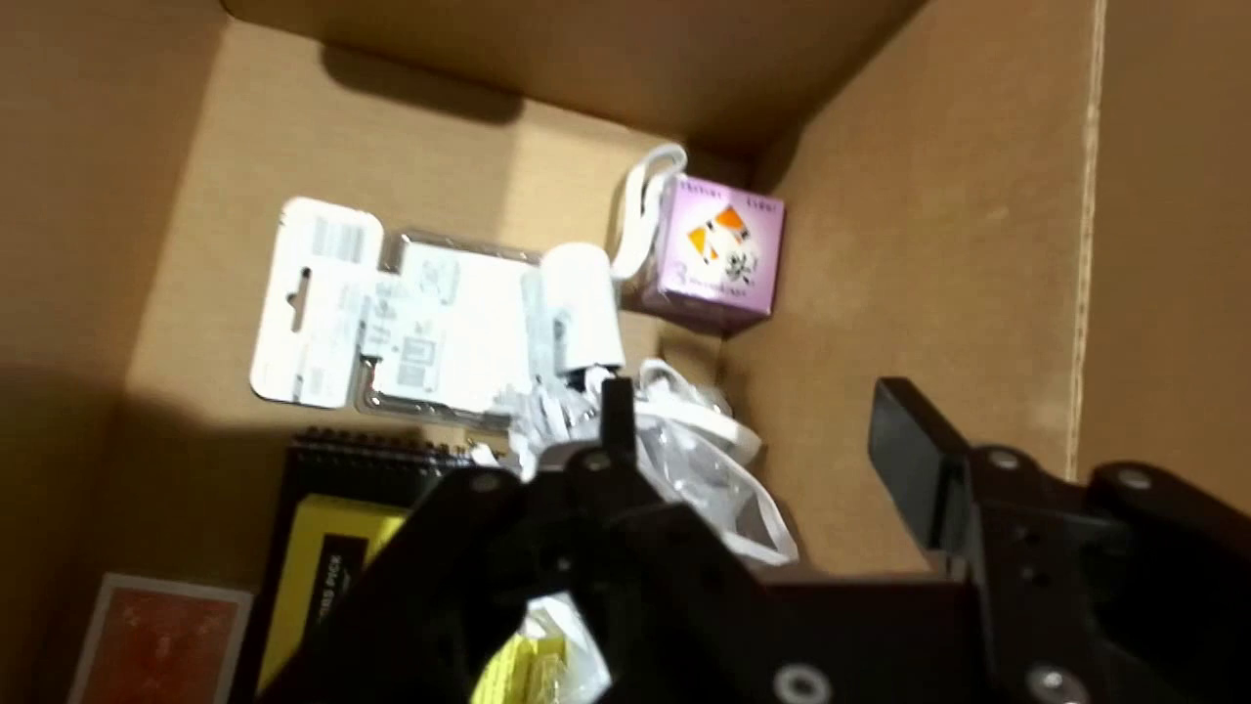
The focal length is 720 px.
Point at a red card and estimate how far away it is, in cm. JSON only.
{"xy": [161, 645], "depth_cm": 34.0}
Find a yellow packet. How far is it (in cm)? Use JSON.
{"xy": [307, 556], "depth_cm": 34.3}
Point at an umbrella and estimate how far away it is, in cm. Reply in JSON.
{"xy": [582, 314], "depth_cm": 32.2}
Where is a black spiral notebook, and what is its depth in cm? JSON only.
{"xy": [352, 474], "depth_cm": 36.4}
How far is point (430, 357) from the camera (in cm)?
37.4
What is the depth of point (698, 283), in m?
0.36
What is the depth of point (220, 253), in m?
0.38
